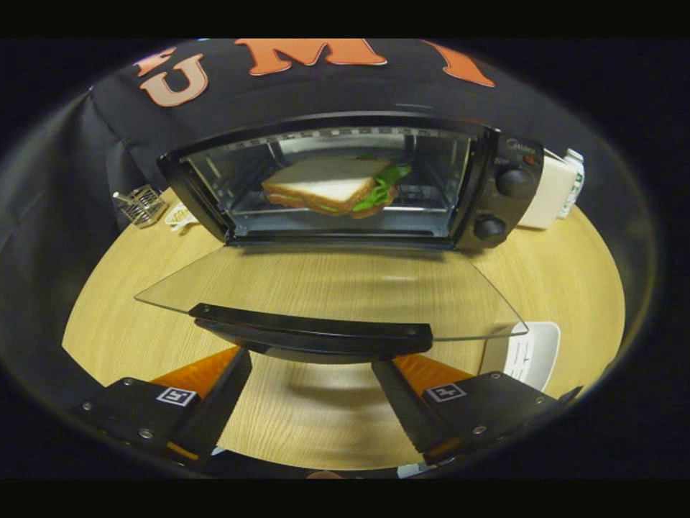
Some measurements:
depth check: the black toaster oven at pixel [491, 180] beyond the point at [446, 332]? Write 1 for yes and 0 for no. 0
